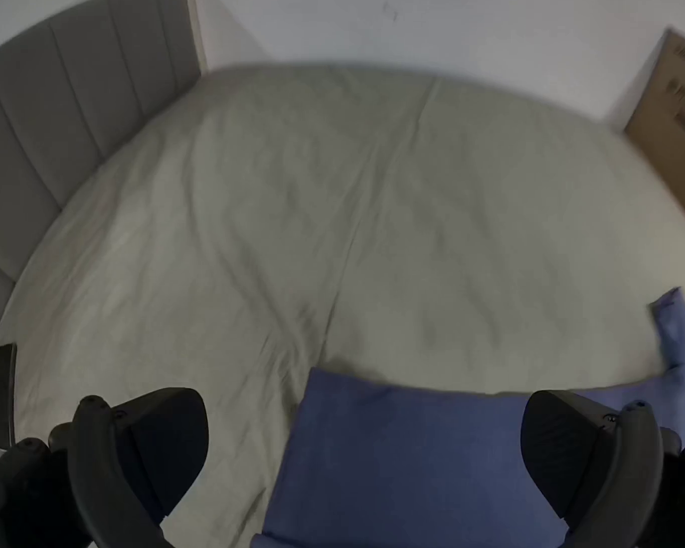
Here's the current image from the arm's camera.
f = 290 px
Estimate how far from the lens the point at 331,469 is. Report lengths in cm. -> around 18.3 cm
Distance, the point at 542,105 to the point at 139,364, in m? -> around 0.982 m
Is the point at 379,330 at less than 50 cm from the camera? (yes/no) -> yes
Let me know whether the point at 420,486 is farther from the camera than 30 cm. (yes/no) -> no
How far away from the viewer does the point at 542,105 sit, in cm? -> around 55.8 cm
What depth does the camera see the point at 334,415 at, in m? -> around 0.206 m
